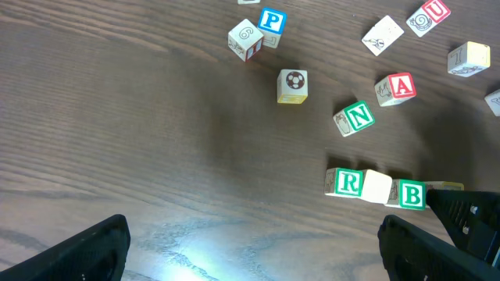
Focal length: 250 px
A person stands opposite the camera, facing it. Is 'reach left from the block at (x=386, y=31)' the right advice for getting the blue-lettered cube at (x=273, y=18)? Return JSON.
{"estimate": "no"}
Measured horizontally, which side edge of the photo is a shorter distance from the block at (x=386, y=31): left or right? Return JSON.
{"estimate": "right"}
